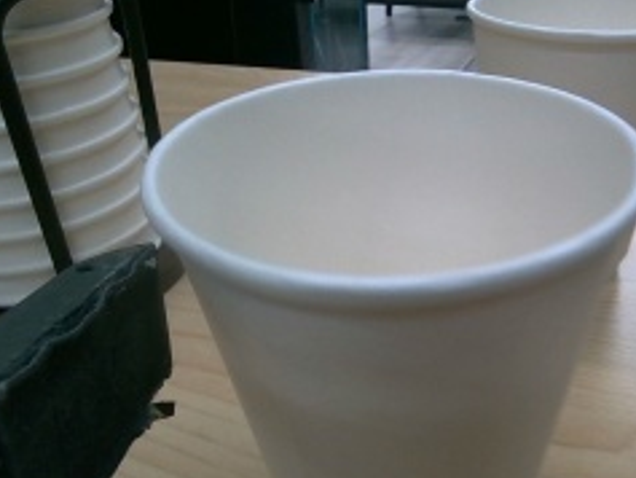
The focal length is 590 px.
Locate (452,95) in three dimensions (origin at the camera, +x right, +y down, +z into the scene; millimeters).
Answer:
(32, -34, 136)

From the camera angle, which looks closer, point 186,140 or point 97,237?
point 186,140

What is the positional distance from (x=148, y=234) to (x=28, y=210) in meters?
0.050

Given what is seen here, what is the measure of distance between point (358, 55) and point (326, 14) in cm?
33.7

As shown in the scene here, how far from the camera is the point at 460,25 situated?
342.5 centimetres

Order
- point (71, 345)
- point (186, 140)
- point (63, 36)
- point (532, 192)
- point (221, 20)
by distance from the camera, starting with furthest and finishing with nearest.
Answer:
1. point (221, 20)
2. point (63, 36)
3. point (532, 192)
4. point (186, 140)
5. point (71, 345)

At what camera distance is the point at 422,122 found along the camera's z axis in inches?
5.57

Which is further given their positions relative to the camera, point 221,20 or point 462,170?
point 221,20

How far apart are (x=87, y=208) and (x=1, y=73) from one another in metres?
0.058

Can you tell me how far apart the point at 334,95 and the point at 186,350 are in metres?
0.129

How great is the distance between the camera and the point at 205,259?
71 millimetres

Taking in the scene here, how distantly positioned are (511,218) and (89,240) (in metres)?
0.168

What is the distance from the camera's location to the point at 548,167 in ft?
0.404

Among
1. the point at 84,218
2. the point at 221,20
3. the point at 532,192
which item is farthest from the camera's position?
the point at 221,20

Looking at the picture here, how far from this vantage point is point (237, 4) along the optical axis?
148.2 cm

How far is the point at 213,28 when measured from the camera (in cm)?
150.4

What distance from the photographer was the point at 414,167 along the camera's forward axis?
0.146 meters

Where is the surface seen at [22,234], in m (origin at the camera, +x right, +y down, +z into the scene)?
(-0.104, -0.002, 0.226)

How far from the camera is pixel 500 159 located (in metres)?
0.134

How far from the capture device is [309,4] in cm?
160.0

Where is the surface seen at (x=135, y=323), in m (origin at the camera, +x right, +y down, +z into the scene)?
(-0.023, 0.011, 0.078)

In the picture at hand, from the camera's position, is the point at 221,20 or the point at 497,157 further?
the point at 221,20

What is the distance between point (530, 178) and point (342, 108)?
0.156 feet
